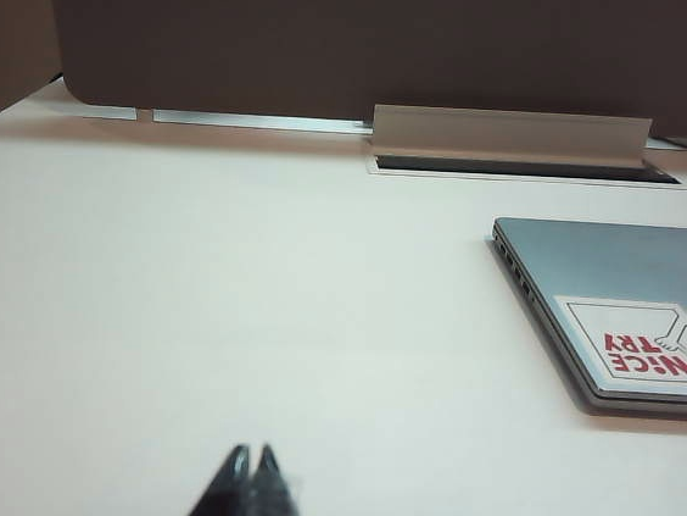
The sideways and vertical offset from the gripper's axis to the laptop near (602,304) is 21.6cm right and 15.0cm down.
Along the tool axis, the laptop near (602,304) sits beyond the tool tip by 26.3cm.
